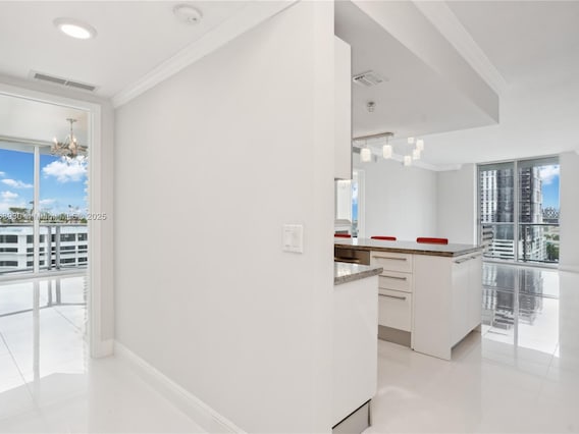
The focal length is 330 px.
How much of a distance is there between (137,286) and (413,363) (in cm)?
240

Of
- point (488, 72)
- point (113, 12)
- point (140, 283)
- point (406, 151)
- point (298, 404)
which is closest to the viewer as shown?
point (298, 404)

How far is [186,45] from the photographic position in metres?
2.15

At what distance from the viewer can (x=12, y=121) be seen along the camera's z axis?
515cm

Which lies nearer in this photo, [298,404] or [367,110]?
[298,404]

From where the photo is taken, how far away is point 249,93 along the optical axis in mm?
1785

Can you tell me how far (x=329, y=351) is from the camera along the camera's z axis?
1.54m

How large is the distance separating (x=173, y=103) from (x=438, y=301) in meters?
2.68

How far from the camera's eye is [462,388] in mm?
2375

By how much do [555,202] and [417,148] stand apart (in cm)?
610

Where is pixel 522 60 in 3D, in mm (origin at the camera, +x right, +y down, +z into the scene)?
(2168, -1456, 3028)

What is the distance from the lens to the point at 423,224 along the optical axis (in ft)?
30.5

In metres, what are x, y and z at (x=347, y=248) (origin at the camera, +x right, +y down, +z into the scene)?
(0.63, 0.34, 3.60)

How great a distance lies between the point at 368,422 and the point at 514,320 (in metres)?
2.89

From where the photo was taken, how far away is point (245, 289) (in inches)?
71.5

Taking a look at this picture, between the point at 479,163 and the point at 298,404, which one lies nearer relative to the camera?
the point at 298,404

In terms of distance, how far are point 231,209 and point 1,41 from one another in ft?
6.01

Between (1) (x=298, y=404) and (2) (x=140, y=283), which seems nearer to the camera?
(1) (x=298, y=404)

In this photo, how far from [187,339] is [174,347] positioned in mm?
196

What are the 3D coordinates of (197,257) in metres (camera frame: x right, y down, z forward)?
(-0.58, 0.26, 2.14)

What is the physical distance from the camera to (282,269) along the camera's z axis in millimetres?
1617

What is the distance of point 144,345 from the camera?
268 cm

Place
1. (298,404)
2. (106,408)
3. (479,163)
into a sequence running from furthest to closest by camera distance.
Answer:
(479,163) > (106,408) > (298,404)
